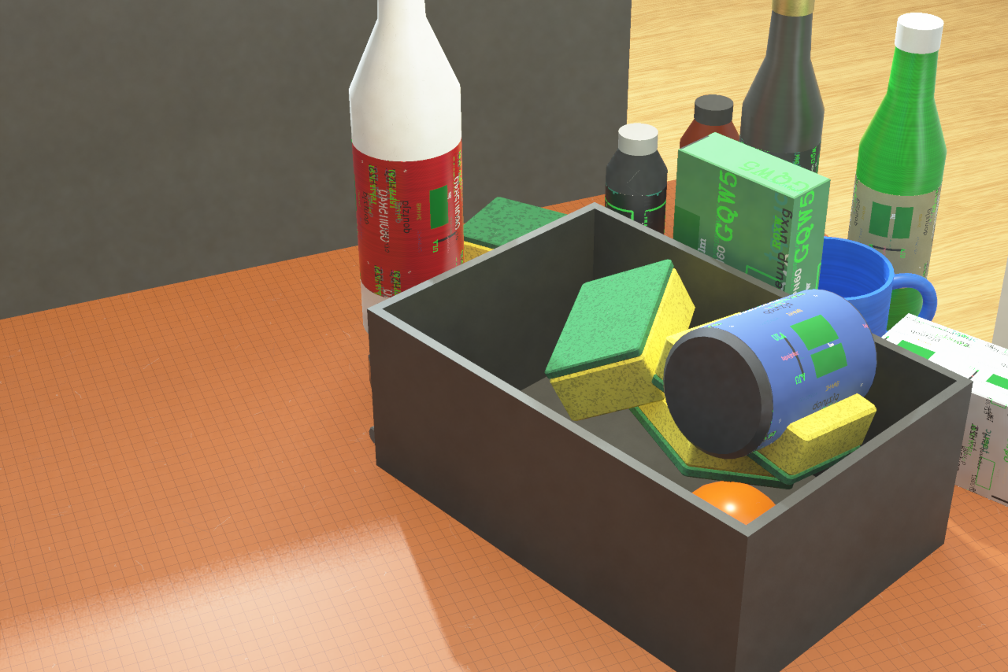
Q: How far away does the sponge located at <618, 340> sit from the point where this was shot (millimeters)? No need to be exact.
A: 963
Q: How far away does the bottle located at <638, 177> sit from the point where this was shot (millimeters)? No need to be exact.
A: 1239
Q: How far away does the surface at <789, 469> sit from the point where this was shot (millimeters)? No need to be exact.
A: 891
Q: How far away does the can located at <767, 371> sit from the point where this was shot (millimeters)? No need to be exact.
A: 864
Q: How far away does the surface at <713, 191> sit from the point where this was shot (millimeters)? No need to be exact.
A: 1044
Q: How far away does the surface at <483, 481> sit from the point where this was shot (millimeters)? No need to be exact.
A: 976
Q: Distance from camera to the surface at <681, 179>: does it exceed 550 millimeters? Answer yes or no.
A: yes
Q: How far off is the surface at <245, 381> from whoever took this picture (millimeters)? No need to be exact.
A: 1147
